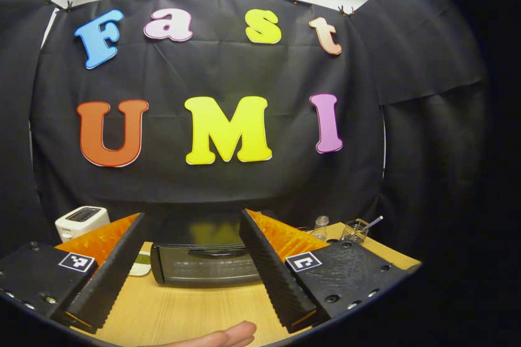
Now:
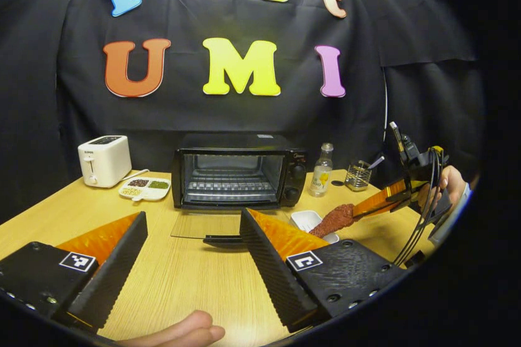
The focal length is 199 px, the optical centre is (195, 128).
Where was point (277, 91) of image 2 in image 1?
[268, 155]
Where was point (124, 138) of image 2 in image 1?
[104, 212]
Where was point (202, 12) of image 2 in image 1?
[183, 63]
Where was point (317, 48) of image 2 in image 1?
[311, 99]
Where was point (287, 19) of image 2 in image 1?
[278, 65]
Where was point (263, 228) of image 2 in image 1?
on the gripper
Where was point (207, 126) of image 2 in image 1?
[191, 198]
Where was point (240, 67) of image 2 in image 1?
[226, 131]
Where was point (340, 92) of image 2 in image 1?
[337, 146]
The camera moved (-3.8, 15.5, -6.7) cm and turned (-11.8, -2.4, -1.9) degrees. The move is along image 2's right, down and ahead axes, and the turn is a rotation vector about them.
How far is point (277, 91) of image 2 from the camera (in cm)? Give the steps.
Match in image 1: (268, 155)
Lens distortion: too large to triangulate
Depth by eye ~ 80.7 cm
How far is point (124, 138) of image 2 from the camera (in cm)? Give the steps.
Match in image 1: (104, 212)
Lens distortion: too large to triangulate
Depth by eye ~ 72.7 cm
